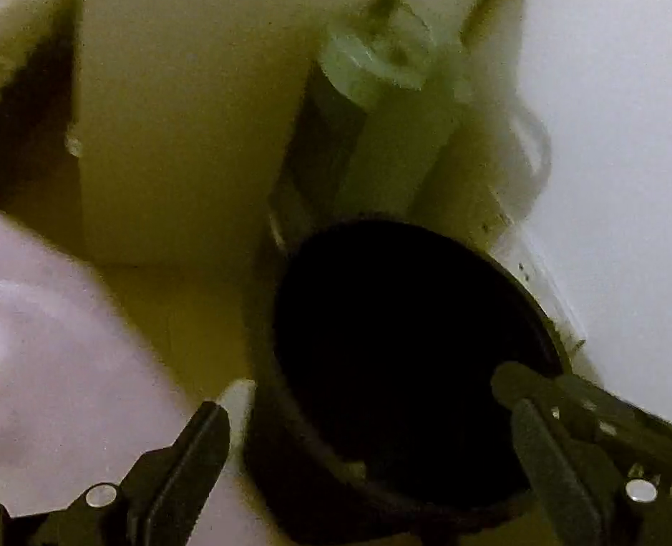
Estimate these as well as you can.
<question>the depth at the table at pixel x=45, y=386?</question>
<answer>149 millimeters</answer>
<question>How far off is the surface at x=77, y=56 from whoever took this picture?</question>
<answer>494 millimeters</answer>
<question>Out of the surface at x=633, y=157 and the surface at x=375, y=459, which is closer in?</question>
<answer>the surface at x=633, y=157</answer>
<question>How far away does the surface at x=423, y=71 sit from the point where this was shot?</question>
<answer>436 millimeters</answer>
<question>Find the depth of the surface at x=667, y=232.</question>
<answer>356 millimeters</answer>
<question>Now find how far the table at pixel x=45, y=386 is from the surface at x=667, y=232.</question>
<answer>508 millimeters</answer>
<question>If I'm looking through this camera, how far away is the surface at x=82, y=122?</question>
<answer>575 millimeters</answer>
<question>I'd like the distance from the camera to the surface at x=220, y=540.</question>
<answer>136 millimeters</answer>
